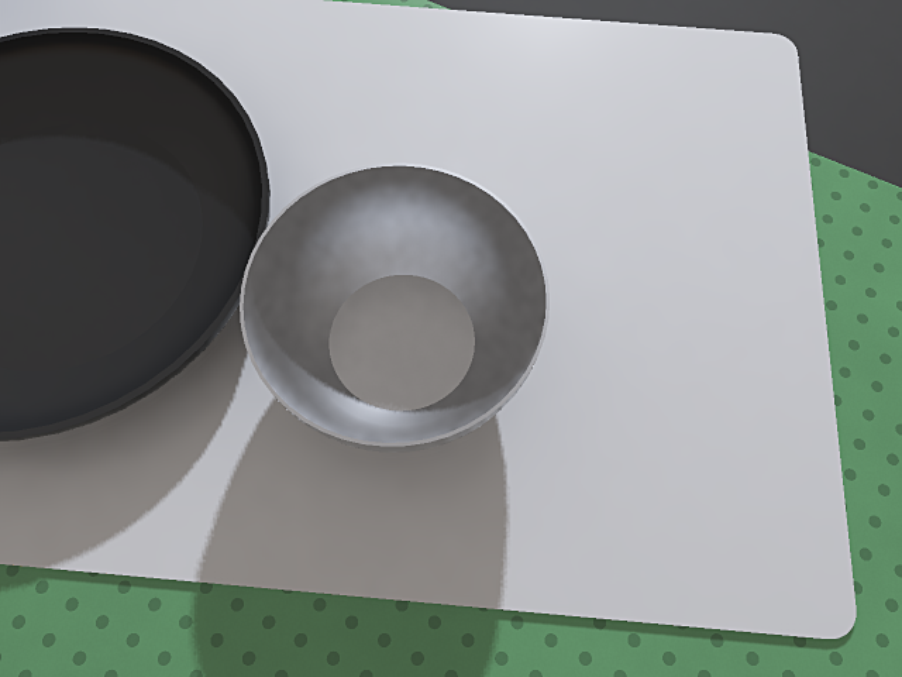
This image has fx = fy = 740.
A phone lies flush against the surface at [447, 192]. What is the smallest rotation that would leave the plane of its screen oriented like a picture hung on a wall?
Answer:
9°
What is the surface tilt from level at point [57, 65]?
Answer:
38°
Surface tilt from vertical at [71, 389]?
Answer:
69°
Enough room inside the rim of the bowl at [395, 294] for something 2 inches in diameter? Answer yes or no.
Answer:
yes
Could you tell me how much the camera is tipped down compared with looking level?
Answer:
69°
